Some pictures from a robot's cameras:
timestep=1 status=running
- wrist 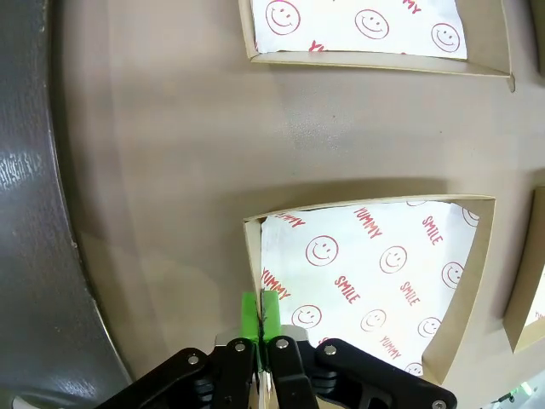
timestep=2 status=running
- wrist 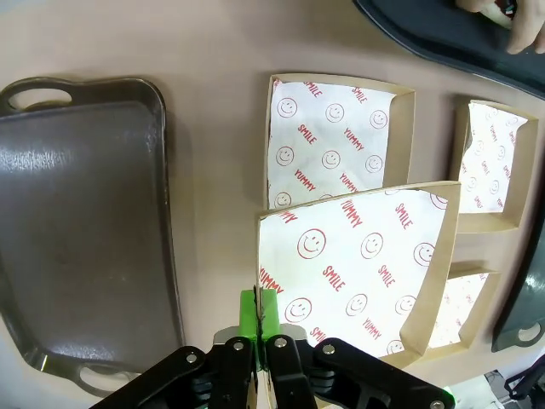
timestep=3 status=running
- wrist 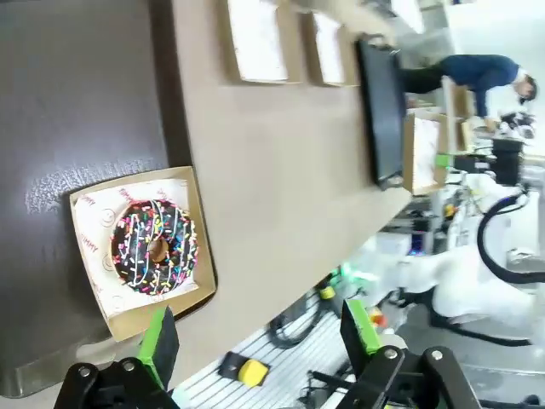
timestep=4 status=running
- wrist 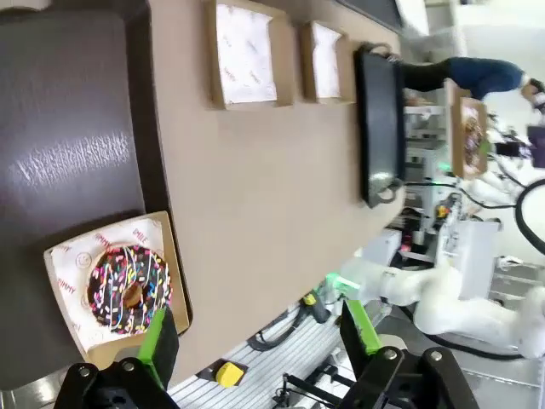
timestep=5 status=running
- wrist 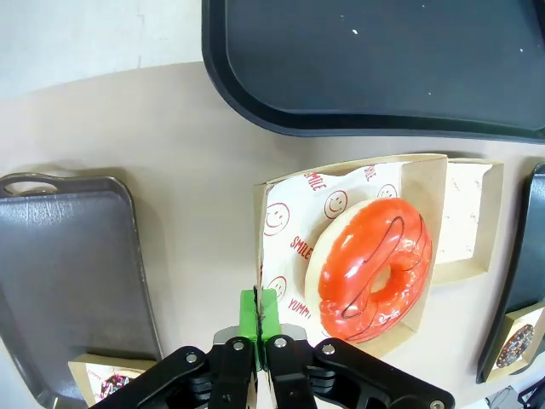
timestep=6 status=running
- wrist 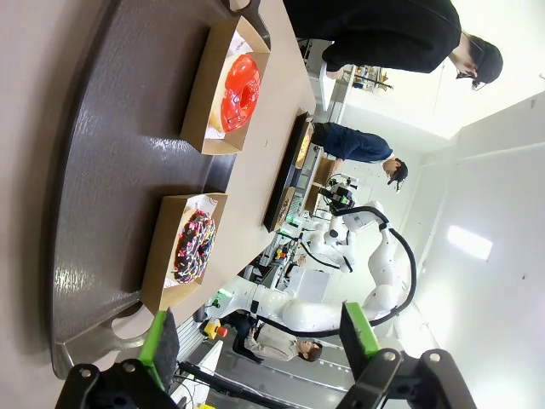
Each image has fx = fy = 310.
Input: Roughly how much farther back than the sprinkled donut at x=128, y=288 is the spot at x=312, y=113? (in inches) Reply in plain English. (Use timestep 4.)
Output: The spot at x=312, y=113 is farther by 10.6 inches.
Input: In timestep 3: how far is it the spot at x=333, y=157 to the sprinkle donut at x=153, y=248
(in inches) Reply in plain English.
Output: Approximately 16.7 inches.
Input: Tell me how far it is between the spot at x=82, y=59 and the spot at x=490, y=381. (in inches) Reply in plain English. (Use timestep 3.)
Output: Just about 160.3 inches.
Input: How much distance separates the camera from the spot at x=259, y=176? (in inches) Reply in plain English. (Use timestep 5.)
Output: Approximately 12.2 inches.
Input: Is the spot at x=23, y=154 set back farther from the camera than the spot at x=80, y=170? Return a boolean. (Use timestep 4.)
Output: False
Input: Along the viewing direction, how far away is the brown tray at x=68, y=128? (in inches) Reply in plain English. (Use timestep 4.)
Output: Roughly 9.4 inches.
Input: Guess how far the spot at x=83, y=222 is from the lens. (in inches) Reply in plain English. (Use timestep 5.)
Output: Depth: 11.9 inches.
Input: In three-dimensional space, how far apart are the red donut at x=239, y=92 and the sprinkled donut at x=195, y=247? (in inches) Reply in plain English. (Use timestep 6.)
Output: Close to 7.4 inches.
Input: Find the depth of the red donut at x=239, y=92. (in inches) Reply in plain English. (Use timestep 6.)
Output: 13.3 inches from the camera.
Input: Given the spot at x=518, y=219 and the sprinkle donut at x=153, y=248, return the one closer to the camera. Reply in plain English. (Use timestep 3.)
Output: Pretty sure it's the sprinkle donut at x=153, y=248.
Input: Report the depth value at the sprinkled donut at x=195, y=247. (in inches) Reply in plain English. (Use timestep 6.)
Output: Around 14.0 inches.
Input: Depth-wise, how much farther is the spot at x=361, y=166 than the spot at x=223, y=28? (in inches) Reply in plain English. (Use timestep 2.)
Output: 1.9 inches.
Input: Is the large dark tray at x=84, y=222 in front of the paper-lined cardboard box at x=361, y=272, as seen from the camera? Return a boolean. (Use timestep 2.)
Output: False
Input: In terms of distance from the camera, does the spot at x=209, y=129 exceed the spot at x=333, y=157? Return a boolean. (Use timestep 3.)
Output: False
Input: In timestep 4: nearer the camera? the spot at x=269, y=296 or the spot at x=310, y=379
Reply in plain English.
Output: The spot at x=269, y=296 is closer.
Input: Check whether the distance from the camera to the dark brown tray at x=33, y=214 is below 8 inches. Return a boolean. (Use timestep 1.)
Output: True
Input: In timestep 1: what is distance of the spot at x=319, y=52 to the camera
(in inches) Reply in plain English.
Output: Roughly 5.1 inches from the viewpoint.
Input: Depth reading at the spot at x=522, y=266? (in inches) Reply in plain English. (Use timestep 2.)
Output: Looks like 14.1 inches.
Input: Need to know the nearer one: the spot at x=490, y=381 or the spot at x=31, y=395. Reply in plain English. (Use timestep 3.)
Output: The spot at x=31, y=395 sits closer.
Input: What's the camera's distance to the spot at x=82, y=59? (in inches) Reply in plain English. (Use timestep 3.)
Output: It's about 9.6 inches away.
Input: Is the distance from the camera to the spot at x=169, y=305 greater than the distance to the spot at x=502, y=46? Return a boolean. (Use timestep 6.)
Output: False
